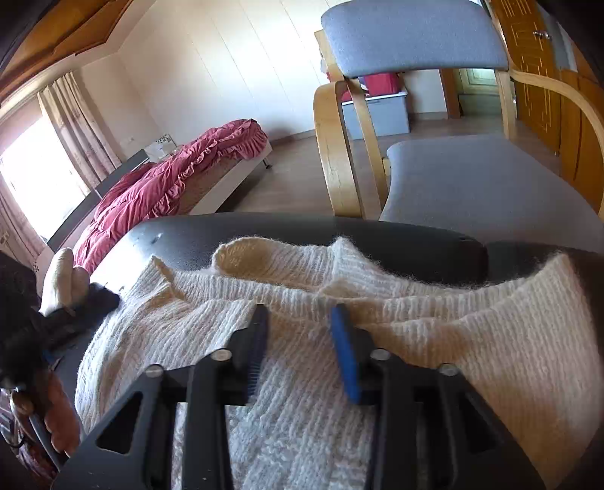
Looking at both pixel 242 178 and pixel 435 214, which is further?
pixel 242 178

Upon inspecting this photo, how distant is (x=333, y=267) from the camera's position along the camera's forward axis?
17.5 centimetres

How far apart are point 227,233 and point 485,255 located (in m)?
0.299

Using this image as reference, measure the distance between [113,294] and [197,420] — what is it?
165 millimetres

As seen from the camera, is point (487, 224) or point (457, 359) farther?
point (487, 224)

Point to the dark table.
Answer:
[264,234]

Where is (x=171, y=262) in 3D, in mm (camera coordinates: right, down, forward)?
(-196, 18, 322)

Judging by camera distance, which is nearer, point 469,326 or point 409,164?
point 469,326

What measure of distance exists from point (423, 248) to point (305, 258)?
10.0 cm

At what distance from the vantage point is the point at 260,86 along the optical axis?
202.6 cm

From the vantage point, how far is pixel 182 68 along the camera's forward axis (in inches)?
77.96

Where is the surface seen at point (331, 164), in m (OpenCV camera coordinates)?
(0.039, -0.099, 0.251)

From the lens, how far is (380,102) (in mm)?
1447

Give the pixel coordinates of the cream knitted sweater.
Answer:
(303, 358)

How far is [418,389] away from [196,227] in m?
0.385

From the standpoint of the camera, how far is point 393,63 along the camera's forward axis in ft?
1.219

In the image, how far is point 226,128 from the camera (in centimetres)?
158.9

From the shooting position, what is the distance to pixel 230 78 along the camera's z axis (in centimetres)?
201.7

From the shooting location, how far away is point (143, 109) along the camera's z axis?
251.9cm
